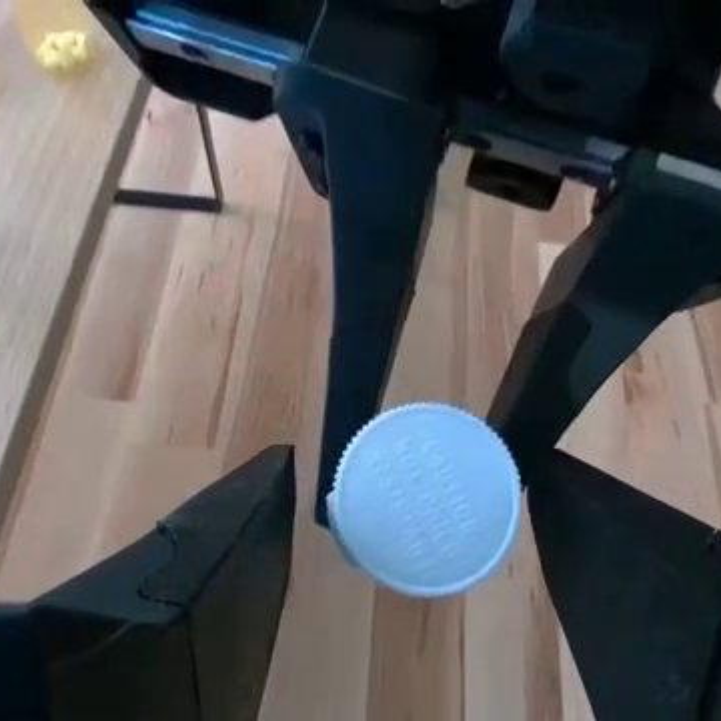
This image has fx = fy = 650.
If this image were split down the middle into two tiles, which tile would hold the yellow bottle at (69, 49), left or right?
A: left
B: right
A
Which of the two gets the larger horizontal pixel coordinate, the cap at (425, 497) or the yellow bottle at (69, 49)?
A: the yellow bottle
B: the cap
B
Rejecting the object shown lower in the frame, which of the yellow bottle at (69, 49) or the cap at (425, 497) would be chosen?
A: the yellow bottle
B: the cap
A
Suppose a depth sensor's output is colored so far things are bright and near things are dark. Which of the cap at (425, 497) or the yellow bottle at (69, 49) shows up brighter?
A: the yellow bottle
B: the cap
A
